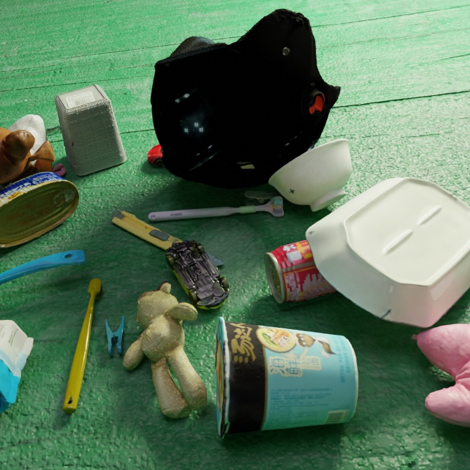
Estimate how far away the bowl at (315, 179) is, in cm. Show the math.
Edges: (270, 185), (347, 140)
Physical size ≈ 12.0 cm
Size in the image = √((347 - 270)² + (185 - 140)²) = 89 px
Focal length ≈ 600 px
Depth = focal length × physical size / size in the image = 600 × 12.0 / 89 = 80.9 cm
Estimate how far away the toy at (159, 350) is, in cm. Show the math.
Edges: (164, 282), (179, 418)
Physical size ≈ 14.5 cm
Size in the image = √((179 - 164)² + (418 - 282)²) = 137 px
Depth = focal length × physical size / size in the image = 600 × 14.5 / 137 = 63.5 cm
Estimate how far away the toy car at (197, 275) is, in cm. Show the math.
Edges: (178, 241), (219, 307)
Physical size ≈ 9.4 cm
Size in the image = √((219 - 178)² + (307 - 241)²) = 78 px
Depth = focal length × physical size / size in the image = 600 × 9.4 / 78 = 72.3 cm
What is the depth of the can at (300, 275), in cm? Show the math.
Edges: (274, 298), (328, 282)
Physical size ≈ 6.4 cm
Size in the image = √((328 - 274)² + (298 - 282)²) = 56 px
Depth = focal length × physical size / size in the image = 600 × 6.4 / 56 = 68.6 cm
